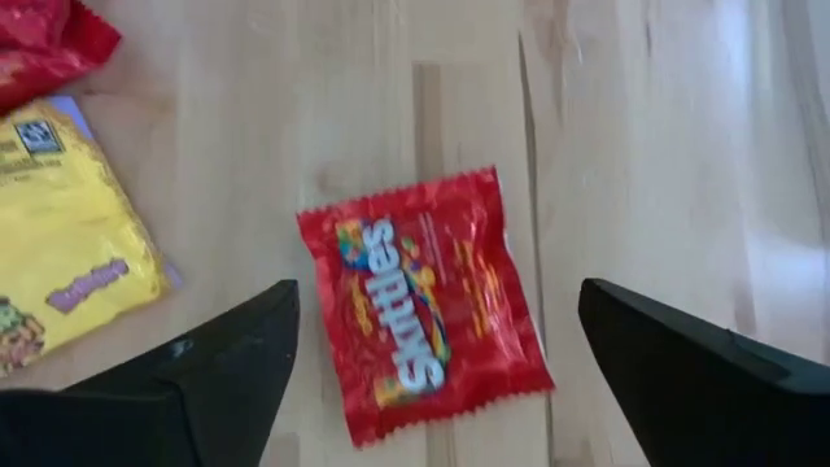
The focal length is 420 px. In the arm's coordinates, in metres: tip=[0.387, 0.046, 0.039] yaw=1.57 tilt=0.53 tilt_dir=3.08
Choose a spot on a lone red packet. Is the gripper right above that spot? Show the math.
Lone red packet: pixel (422, 305)
Going straight down, the gripper lands at: (439, 303)
Error right in the image ≈ -0.006 m
Error up in the image ≈ 0.000 m
Image right, in the arm's axes = (cos(yaw), sin(yaw)) = (cos(1.57), sin(1.57)) = (0.001, 1.000)
Image up, in the arm's axes = (-sin(yaw), cos(yaw)) = (-1.000, 0.001)
Move = error right × image right + error up × image up = -0.006 × (0.001, 1.000) + 0.000 × (-1.000, 0.001) = (0.000, -0.006) m
Goal = tip + move = (0.387, 0.046) + (0.000, -0.006) = (0.387, 0.040) m
Distance to move = √(0.000² + (-0.006)²) = 0.006 m
Lined up (within 0.02 m)? 0.006 < 0.02, so yes
